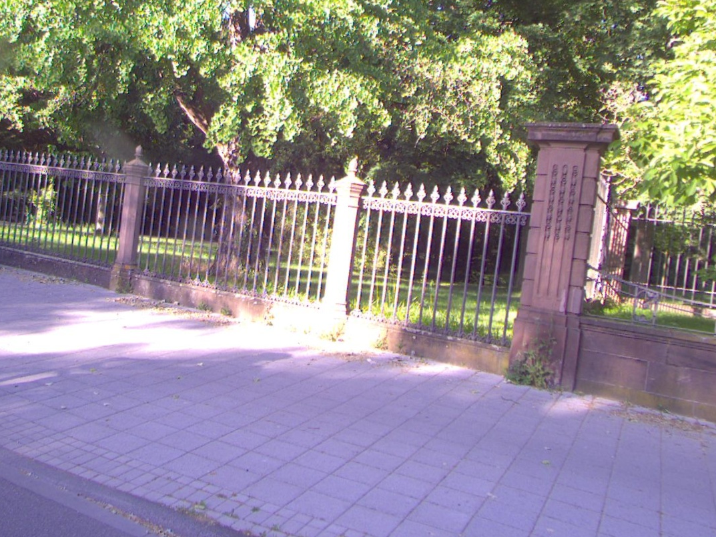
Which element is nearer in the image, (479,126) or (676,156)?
(676,156)

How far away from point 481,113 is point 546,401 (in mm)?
5312

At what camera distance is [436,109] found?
33.8ft

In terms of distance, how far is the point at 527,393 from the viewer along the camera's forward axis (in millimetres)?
7063

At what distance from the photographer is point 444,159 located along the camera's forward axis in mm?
23720

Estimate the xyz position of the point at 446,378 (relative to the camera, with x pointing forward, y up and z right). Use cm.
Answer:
(715, -111, 89)

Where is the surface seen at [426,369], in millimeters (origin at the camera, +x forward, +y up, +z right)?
(7511, -1074, 730)

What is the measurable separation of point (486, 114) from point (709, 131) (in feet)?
17.7

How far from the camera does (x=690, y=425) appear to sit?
6.61m

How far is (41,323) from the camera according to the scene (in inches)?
287

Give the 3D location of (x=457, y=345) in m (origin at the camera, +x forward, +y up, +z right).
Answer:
(7.86, -0.85, 1.12)

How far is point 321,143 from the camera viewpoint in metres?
24.7

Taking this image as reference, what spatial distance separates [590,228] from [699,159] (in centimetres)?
164

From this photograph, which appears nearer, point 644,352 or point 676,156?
point 676,156

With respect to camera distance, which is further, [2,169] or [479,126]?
[2,169]

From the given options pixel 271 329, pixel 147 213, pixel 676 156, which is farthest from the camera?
pixel 147 213

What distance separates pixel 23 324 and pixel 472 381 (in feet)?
16.6

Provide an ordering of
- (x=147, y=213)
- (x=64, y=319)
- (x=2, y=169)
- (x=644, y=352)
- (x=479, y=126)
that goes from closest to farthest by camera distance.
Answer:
(x=644, y=352) < (x=64, y=319) < (x=147, y=213) < (x=479, y=126) < (x=2, y=169)

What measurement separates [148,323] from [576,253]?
5019 millimetres

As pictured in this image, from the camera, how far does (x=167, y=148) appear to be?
30847mm

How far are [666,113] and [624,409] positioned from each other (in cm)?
279

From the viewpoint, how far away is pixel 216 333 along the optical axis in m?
7.97

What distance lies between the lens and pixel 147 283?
972 cm
